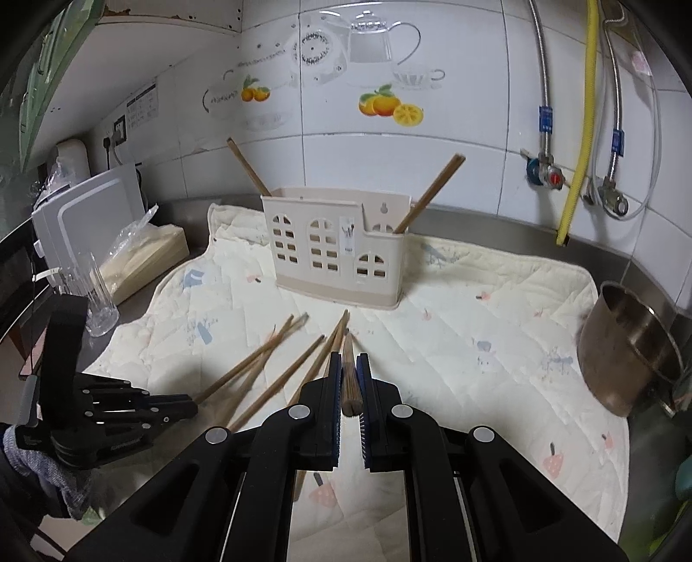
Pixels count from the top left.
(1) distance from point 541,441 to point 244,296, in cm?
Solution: ~42.5 cm
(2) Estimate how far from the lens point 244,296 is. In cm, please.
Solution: ~38.5 cm
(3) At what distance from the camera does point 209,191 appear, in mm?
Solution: ~512 mm
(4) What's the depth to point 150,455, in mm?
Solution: ~171 mm
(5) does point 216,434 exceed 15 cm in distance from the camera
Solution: Nope
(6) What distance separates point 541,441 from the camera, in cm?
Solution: ~17.5 cm
